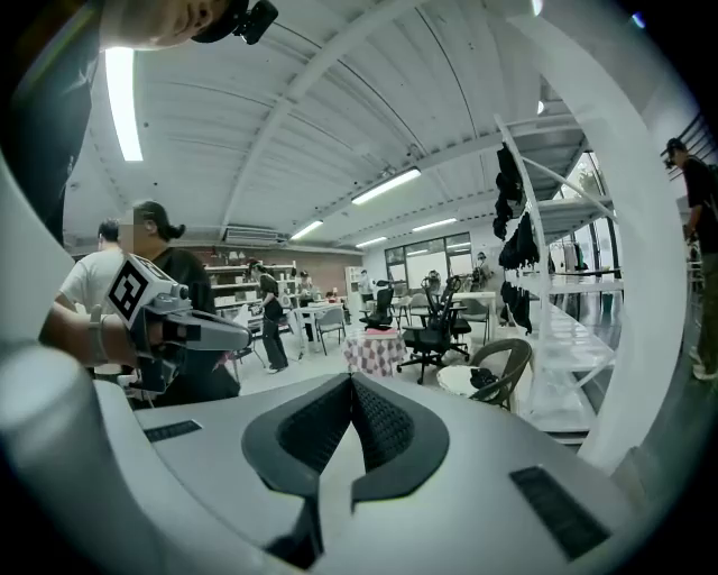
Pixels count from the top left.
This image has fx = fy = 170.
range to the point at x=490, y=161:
6.0 ft
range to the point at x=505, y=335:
6.9 ft
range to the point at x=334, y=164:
6.8 ft
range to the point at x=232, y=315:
10.6 ft
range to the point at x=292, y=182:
7.7 ft
